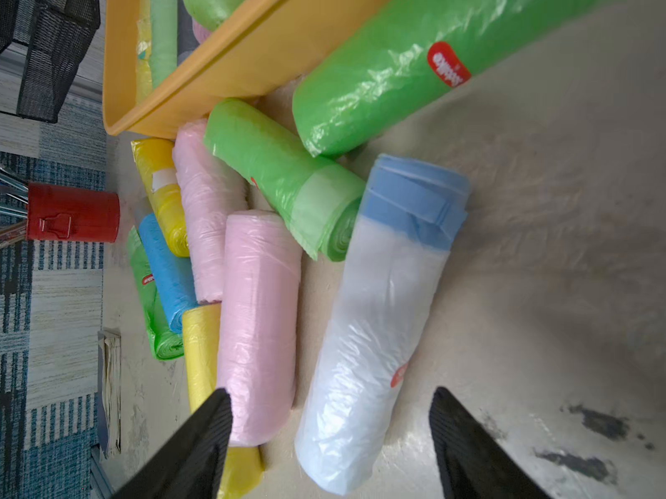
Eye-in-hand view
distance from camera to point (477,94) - 13.5 centimeters
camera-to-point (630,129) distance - 10.4 centimeters
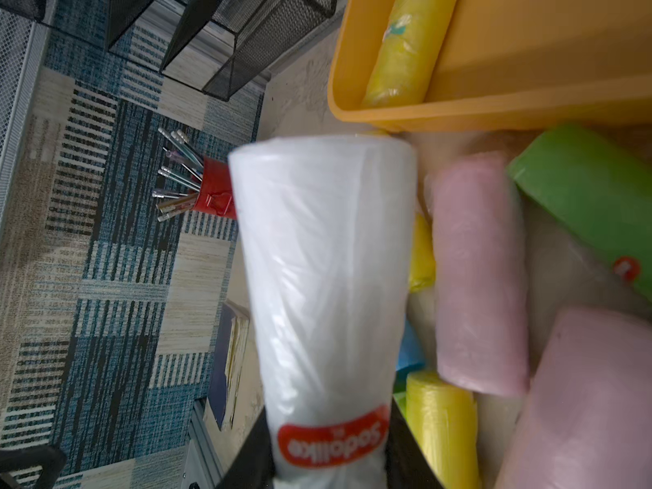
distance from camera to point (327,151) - 6.0 centimeters
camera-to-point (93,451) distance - 55.9 centimeters
